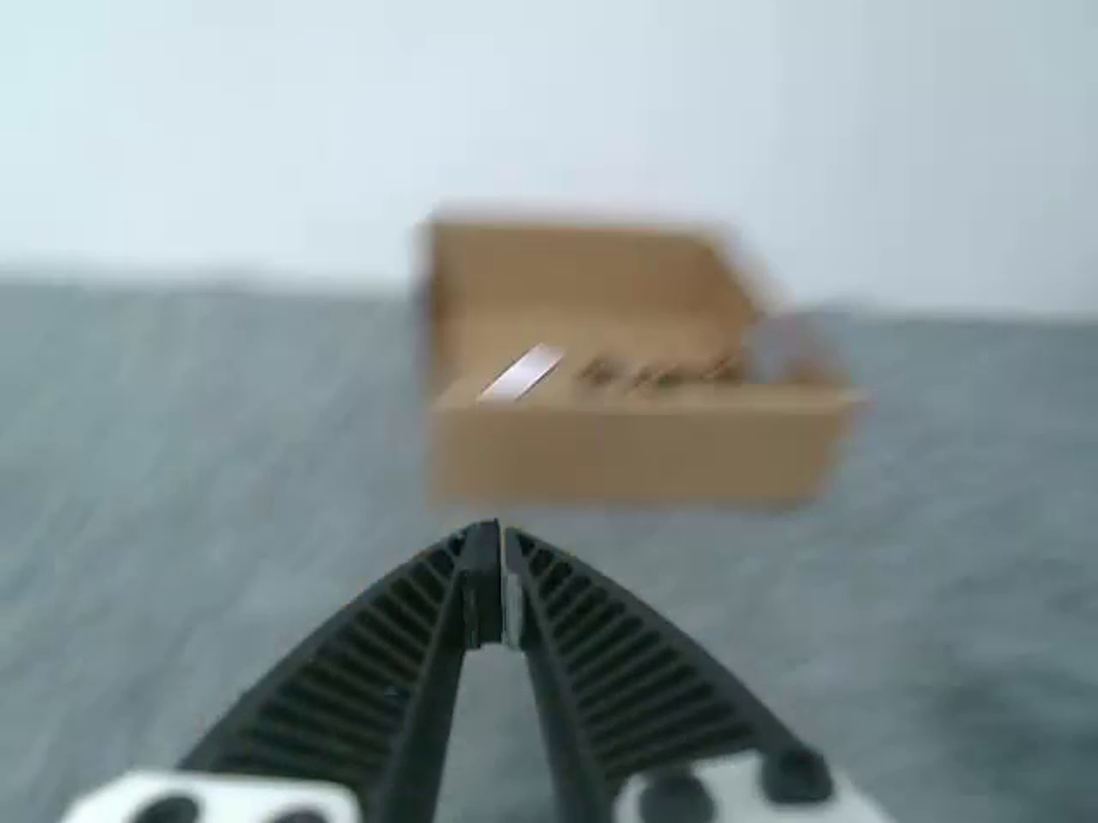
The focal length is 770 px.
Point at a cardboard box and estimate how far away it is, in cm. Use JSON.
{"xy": [639, 299], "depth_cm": 50.9}
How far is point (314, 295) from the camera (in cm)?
49.7
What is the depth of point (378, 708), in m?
0.090
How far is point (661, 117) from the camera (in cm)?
47.0
